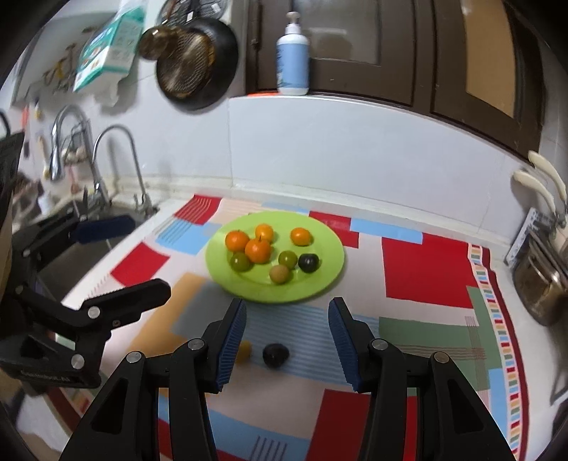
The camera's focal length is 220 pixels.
Camera-to-spot at x=277, y=258 range? (Unit: centimetres)
Answer:
34.5
I need to know if the spot at x=263, y=209 is closer than 60 cm to the camera. (Y/N)
Answer:
Y.
In the actual world, the spot at x=427, y=328 is how far from the spot at x=157, y=77? (Unit: centimetres)
Answer:
68.7
Which of the spot at x=257, y=428 or the spot at x=427, y=328 is the shorter distance from the camera?
Answer:
spot at x=257, y=428
Work out how far the spot at x=257, y=428 is from the spot at x=380, y=87. (Unit: centimetres)
Answer:
56.0
How far is the spot at x=312, y=261 from where the picture was taken? (Unit: centimetres)
Answer:
30.7
What is the true 3D distance from the spot at x=312, y=261 to the spot at x=277, y=258? (Unit: centimetres)
Answer:
6.4
